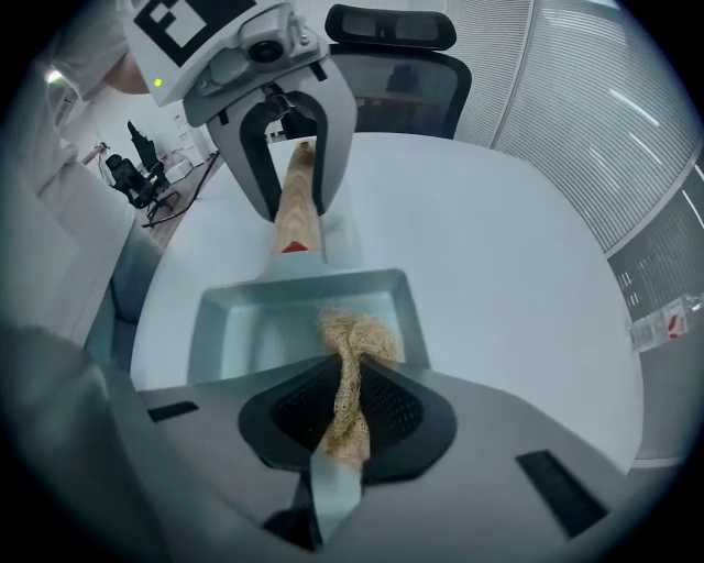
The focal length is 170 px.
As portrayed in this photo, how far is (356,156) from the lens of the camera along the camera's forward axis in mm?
250

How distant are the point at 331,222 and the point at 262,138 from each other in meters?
0.104

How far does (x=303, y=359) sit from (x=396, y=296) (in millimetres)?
85

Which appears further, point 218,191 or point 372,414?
point 218,191

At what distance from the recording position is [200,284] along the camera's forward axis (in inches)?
5.70

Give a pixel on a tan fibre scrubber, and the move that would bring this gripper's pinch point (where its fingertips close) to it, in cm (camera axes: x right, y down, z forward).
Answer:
(354, 335), offset (0.7, -1.0, 1.2)

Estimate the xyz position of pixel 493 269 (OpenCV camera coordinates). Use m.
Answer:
(0.145, -0.008, 0.145)

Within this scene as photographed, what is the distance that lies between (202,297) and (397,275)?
149mm

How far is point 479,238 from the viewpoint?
0.165 metres

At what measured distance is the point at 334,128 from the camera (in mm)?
86

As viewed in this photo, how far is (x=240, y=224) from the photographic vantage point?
181 mm

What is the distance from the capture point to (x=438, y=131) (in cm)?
36.8

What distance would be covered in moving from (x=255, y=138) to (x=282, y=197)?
0.170 feet

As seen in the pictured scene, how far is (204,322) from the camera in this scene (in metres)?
0.100

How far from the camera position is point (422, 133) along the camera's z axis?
1.248 ft

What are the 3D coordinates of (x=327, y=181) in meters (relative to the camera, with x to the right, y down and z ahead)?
(-0.020, -0.070, 0.112)

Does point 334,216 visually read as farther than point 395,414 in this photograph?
Yes

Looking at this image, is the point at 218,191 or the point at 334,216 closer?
the point at 334,216
